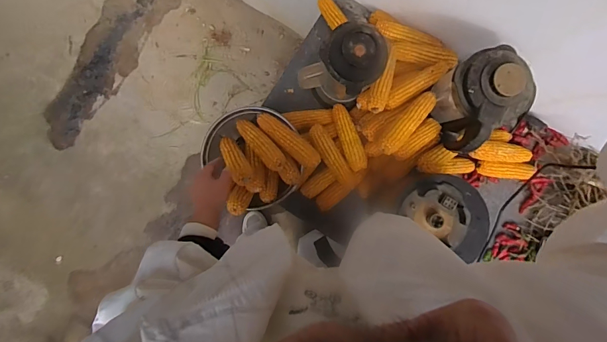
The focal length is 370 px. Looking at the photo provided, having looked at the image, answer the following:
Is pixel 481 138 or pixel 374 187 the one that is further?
pixel 374 187

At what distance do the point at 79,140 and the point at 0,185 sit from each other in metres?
0.306

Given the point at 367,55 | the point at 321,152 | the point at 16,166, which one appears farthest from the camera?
the point at 16,166

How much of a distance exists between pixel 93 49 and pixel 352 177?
1.144 meters

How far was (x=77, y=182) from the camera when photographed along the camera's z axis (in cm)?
137.6

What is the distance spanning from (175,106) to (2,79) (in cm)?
63.8

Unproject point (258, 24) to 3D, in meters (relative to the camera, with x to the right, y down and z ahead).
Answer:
(-0.173, -0.565, 1.424)

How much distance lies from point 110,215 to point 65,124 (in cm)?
37.2

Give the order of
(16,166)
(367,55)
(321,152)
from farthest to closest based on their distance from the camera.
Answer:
(16,166) > (321,152) > (367,55)

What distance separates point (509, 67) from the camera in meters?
0.661

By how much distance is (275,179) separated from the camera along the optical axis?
835 mm

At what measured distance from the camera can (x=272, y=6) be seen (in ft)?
4.100

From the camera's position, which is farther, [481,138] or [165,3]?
[165,3]

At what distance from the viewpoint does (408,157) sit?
0.823m

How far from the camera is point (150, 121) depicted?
55.24 inches

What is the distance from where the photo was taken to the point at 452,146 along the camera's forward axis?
2.570ft

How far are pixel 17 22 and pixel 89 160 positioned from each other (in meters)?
0.584

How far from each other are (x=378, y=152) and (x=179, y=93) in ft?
2.986

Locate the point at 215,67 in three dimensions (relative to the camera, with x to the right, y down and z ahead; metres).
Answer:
(-0.344, -0.403, 1.431)

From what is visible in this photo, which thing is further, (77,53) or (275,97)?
(77,53)

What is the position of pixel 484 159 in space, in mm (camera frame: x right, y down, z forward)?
(435, -28, 887)

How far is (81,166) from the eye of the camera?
4.530 ft

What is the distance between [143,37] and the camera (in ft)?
4.623
